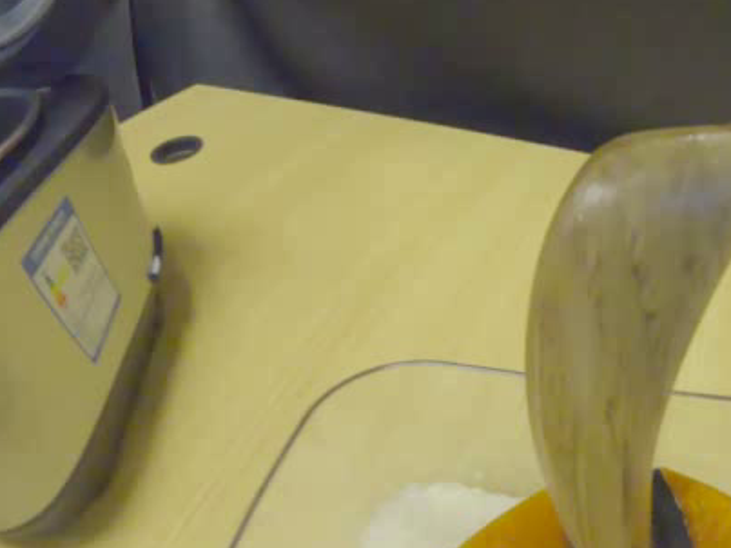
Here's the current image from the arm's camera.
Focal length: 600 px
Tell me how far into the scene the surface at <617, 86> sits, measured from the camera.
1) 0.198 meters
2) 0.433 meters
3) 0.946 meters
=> 2) 0.433 meters
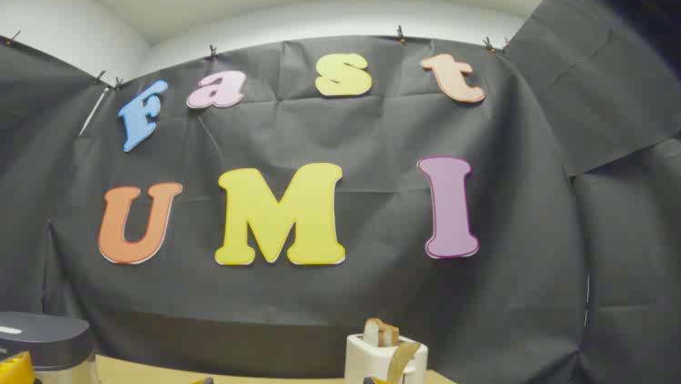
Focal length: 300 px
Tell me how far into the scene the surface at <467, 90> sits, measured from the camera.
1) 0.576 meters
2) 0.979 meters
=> 2) 0.979 meters
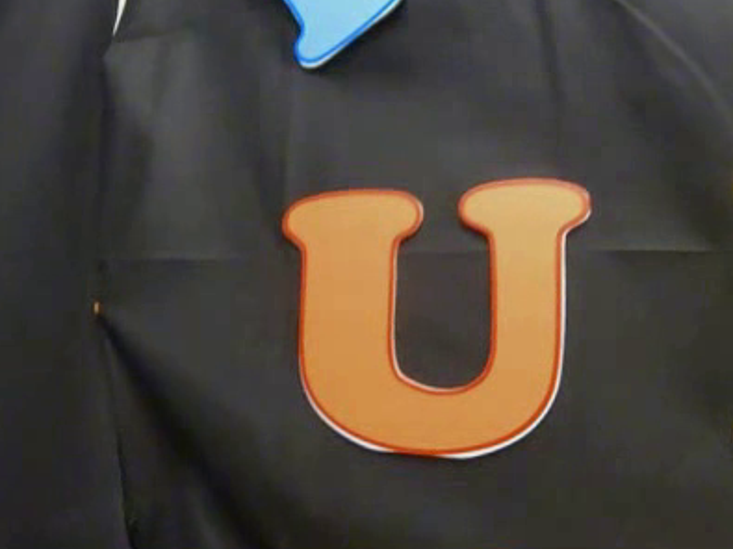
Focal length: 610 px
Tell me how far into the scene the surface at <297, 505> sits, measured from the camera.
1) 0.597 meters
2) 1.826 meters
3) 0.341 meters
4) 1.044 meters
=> 1) 0.597 meters
